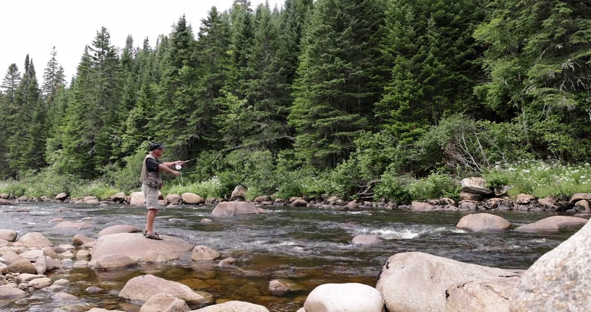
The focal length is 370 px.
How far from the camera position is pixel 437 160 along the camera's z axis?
20.1 meters

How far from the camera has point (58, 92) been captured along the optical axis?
74375mm

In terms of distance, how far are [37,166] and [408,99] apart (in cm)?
5197

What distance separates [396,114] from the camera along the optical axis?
73.6 ft

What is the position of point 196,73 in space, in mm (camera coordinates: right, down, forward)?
(-8801, -7298, 32969)

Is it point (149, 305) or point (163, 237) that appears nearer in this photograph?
point (149, 305)

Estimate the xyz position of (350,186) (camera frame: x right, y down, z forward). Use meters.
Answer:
(2.95, 1.62, 19.97)

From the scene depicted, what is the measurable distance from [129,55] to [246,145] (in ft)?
129

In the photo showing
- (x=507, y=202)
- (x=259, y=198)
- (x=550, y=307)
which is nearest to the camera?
(x=550, y=307)

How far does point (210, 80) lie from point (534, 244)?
29568mm

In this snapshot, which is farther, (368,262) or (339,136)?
(339,136)

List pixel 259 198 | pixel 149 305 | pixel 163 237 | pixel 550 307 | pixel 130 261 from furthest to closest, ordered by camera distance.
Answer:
pixel 259 198, pixel 163 237, pixel 130 261, pixel 149 305, pixel 550 307

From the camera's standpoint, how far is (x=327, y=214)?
14.7 metres

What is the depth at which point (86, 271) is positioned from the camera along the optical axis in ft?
19.9

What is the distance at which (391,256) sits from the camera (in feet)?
16.7

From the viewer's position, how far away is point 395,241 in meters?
8.42

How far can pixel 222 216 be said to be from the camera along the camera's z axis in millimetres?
14336

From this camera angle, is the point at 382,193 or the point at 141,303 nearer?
the point at 141,303

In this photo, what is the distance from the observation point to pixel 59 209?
1784 centimetres

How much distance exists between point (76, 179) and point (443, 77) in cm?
3552

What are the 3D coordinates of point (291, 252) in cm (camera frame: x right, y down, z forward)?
(-7, 194, 747)

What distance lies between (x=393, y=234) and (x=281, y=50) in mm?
24733

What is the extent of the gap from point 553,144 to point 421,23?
523 inches
